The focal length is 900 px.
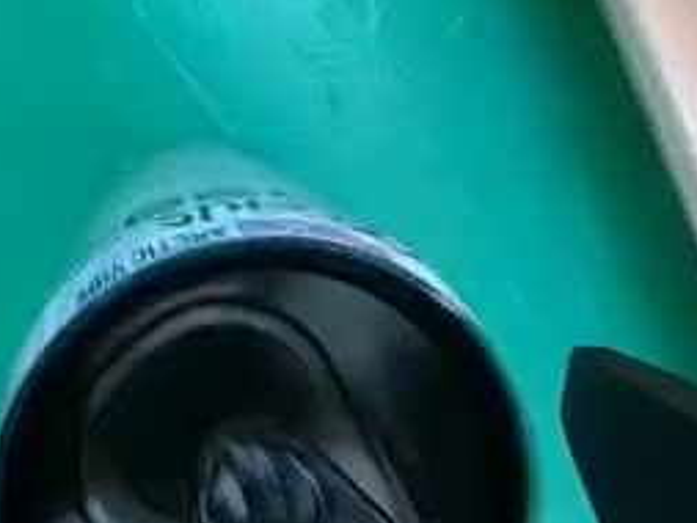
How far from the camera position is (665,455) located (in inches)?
3.75

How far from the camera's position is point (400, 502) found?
0.318 ft

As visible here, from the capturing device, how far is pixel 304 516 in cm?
9.4

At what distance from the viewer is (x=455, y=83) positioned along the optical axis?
0.248 m

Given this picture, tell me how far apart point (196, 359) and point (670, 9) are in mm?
162

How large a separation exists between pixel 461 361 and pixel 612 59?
182mm

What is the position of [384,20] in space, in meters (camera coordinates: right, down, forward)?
(0.009, -0.064, 0.241)

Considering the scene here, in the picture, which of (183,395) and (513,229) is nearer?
(183,395)

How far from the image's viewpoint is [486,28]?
247mm

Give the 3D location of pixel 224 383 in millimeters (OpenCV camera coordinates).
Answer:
(-13, 13, 91)

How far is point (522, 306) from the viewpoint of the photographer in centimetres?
26.1

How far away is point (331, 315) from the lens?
0.303 ft

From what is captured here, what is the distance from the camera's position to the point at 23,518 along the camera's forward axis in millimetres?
88

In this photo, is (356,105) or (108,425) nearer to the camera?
(108,425)

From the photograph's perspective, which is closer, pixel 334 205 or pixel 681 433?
pixel 681 433

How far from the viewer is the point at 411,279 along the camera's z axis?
0.300 ft

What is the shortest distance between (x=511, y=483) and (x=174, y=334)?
0.127 ft

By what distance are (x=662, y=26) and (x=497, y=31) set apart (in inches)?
1.89

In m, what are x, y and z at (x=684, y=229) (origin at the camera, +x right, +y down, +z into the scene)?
(0.091, -0.009, 0.267)

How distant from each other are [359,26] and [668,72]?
0.075m

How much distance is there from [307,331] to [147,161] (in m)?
0.152
